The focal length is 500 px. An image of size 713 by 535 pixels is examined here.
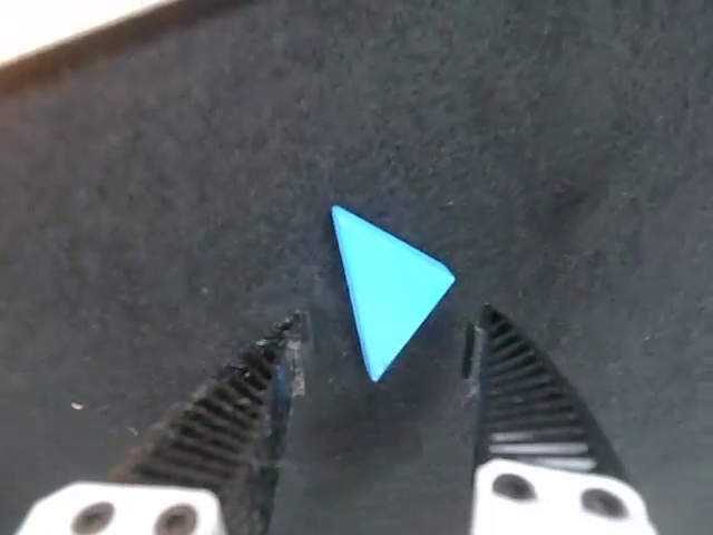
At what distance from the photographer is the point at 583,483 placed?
3.01 inches

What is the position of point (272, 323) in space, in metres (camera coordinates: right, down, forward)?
(-0.019, 0.016, 0.125)

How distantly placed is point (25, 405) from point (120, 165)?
64 millimetres

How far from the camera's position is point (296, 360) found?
119mm

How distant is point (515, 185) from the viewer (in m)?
0.12

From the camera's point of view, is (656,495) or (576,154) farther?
(656,495)

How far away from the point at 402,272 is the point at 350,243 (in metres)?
0.01

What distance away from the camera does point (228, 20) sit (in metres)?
0.10

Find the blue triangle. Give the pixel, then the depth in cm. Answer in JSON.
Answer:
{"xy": [390, 284], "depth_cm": 12.0}

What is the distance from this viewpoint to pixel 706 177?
13.8cm

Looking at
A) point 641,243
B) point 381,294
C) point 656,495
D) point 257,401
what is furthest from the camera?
point 656,495

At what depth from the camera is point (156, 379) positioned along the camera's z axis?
0.409 feet

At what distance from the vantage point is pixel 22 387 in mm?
117

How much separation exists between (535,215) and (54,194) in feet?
0.36

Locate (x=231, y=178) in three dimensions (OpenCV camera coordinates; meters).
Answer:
(-0.025, -0.017, 0.108)

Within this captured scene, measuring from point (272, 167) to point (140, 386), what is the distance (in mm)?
63

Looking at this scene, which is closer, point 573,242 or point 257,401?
point 257,401

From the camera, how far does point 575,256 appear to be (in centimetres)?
13.8
